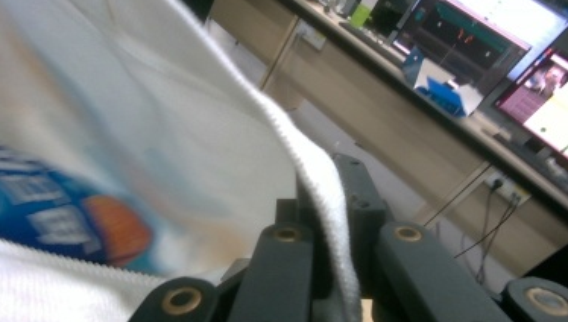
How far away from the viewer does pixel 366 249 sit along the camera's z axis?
78 mm

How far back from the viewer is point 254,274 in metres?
0.060

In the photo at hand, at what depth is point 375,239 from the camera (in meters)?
0.076

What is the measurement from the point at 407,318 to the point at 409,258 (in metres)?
0.011

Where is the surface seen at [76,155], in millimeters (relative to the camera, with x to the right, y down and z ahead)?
(-127, -3, 206)

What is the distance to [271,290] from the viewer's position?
56 mm

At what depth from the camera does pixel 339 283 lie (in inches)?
3.03

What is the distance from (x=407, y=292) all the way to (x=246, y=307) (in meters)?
0.028

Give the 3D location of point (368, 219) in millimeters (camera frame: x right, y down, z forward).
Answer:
(20, 14, 76)

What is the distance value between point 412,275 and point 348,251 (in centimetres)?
2.1

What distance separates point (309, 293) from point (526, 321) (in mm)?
35

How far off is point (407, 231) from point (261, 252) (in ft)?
0.105

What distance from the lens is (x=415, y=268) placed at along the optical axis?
60 mm

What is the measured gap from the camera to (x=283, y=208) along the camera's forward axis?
0.088m

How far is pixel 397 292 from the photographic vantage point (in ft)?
0.199

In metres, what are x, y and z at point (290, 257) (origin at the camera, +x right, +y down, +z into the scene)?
(0.001, 0.019, 0.065)

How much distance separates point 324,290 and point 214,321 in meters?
0.035

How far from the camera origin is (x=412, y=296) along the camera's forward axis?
5.5cm
